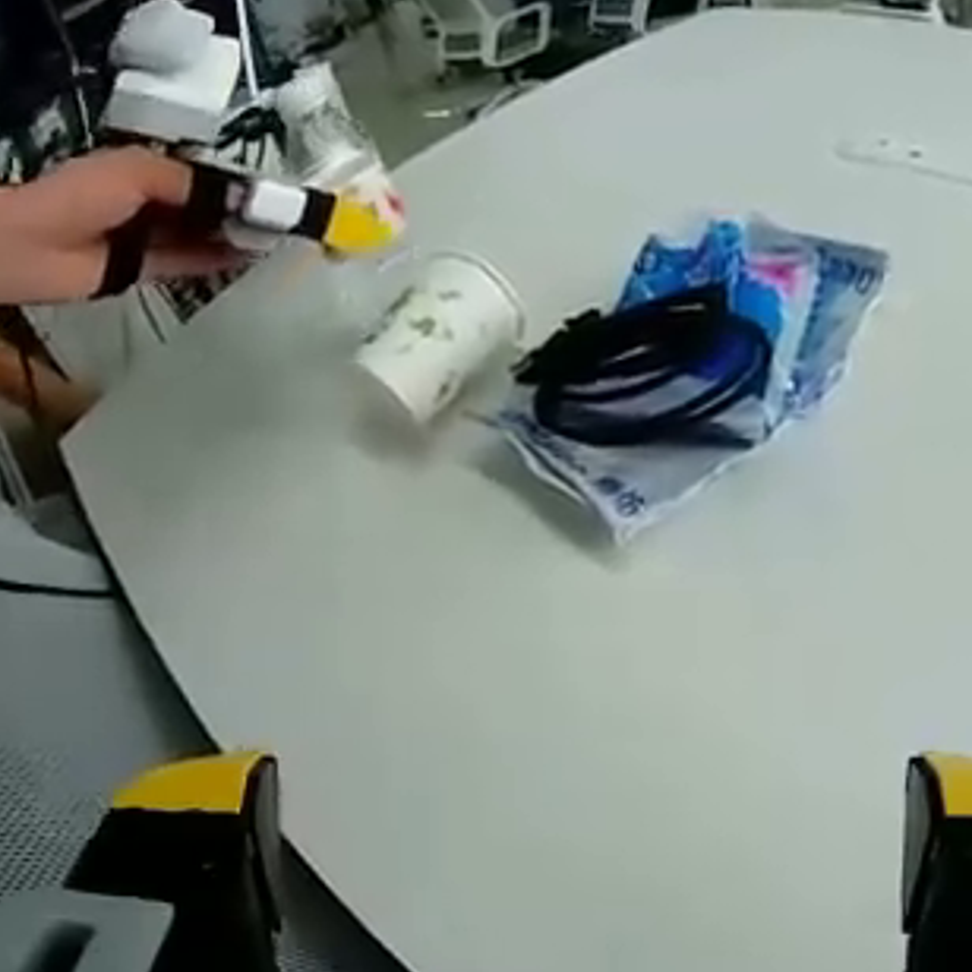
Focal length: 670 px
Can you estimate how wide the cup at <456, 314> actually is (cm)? 5.5 centimetres
